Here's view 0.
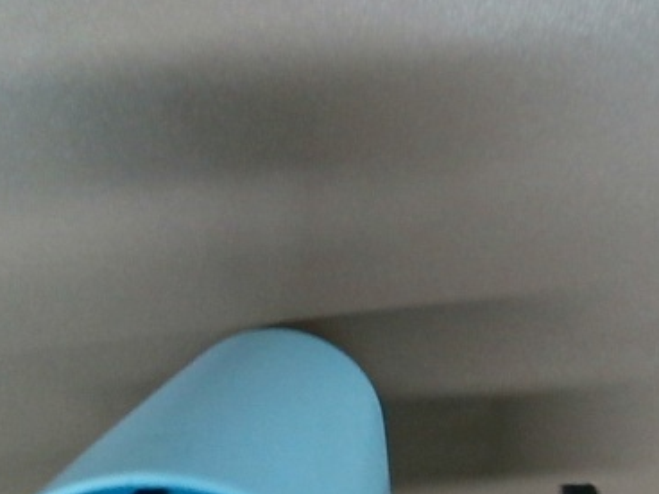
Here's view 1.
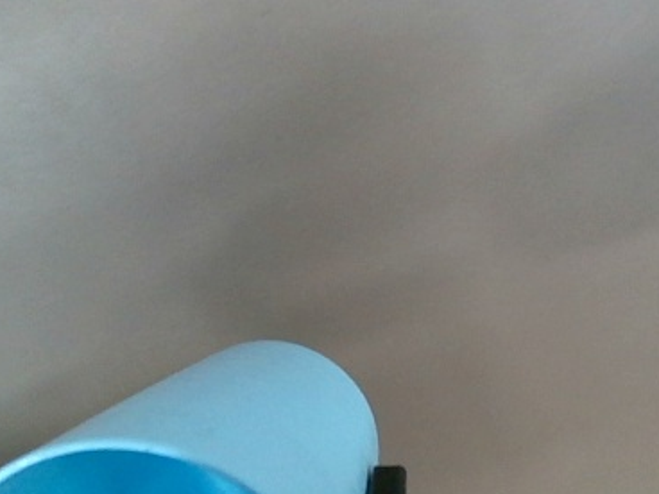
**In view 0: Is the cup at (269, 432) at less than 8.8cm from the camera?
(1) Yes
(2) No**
(2)

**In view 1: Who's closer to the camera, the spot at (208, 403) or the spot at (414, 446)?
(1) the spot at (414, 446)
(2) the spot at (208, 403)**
(2)

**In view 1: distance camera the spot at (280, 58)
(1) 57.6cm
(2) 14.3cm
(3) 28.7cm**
(3)

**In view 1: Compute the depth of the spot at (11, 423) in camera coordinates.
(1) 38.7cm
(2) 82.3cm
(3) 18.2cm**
(1)

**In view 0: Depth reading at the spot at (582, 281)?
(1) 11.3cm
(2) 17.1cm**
(2)

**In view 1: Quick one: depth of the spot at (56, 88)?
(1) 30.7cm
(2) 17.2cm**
(1)

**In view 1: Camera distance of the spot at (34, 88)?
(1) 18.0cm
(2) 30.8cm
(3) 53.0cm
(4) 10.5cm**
(2)

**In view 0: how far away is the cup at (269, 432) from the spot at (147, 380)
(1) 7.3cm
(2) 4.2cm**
(1)

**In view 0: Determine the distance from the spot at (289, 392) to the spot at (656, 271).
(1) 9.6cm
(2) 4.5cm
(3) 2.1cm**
(1)

